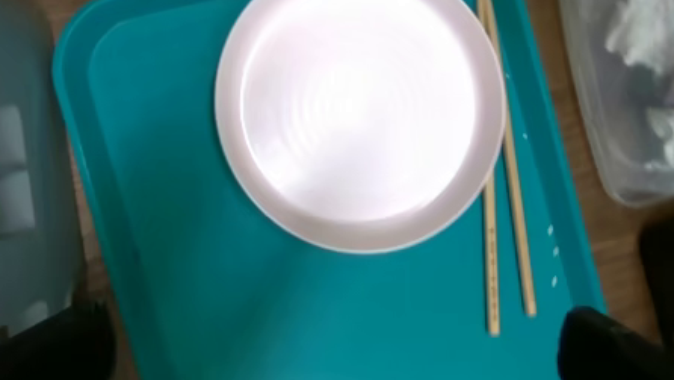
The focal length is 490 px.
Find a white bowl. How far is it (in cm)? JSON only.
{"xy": [361, 88], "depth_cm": 32.0}
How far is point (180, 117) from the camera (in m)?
0.30
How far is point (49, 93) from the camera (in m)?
0.27
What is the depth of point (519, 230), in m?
0.34
